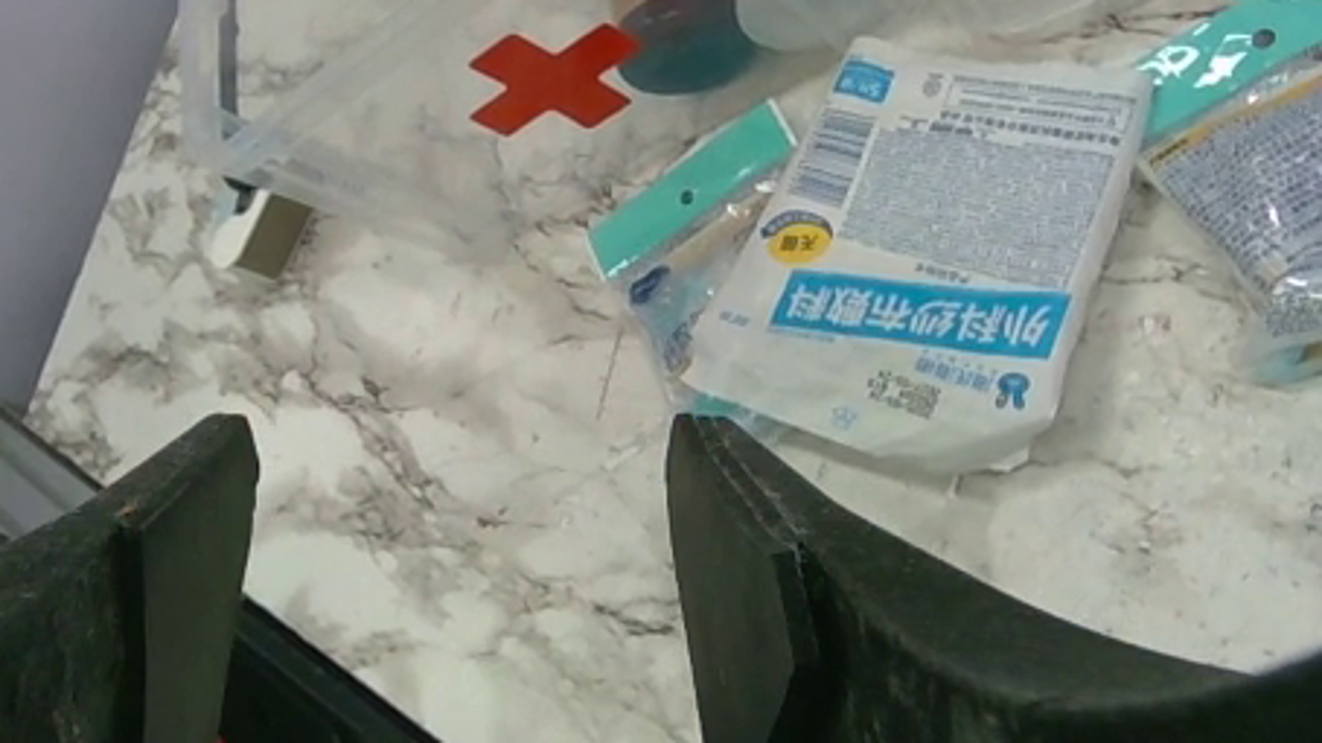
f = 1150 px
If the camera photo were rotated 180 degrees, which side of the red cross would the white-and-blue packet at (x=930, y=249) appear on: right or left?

left

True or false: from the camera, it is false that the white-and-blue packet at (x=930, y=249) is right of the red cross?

false

